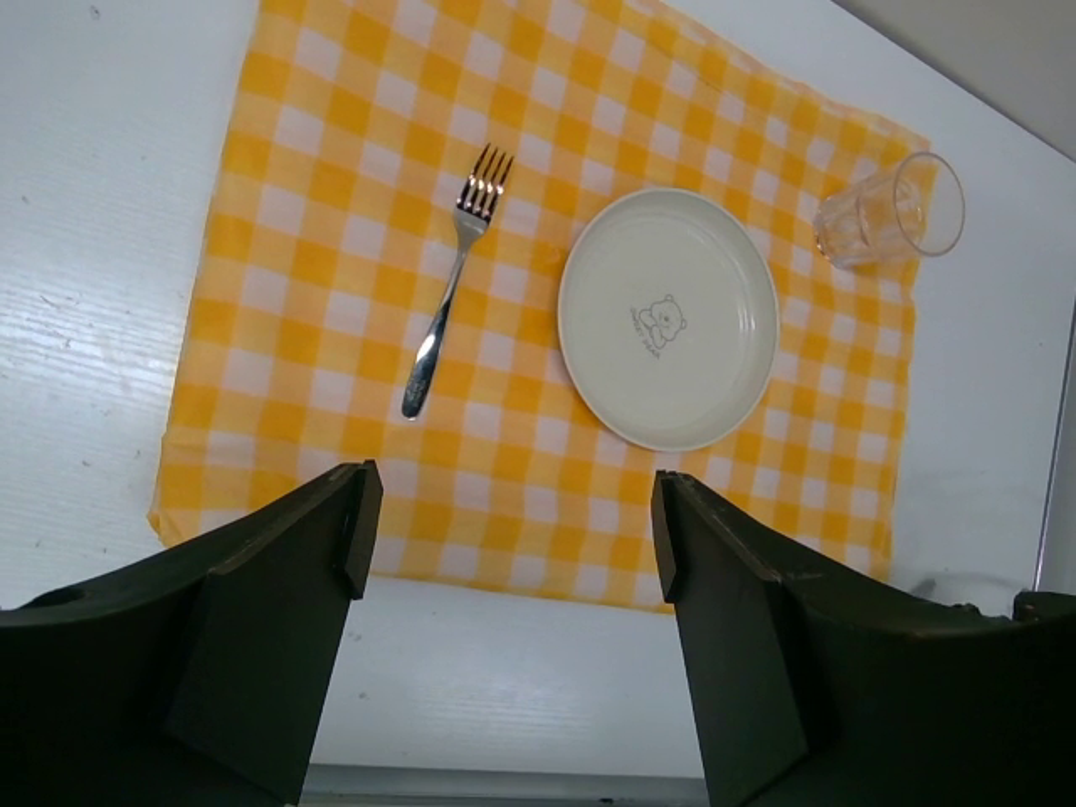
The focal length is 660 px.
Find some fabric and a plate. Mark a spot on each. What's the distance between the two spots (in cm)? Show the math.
Fabric: at (372, 105), depth ≈ 42.4 cm
Plate: at (666, 306), depth ≈ 51.6 cm
Offset across the image ≈ 23.8 cm
Depth offset = 51.6 - 42.4 = 9.2 cm
Distance = sqrt(offset across the image^2 + depth offset^2) = sqrt(23.8^2 + 9.2^2) = 25.5 cm
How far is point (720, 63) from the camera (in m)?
0.53
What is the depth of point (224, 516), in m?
0.37
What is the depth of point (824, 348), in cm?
58.0
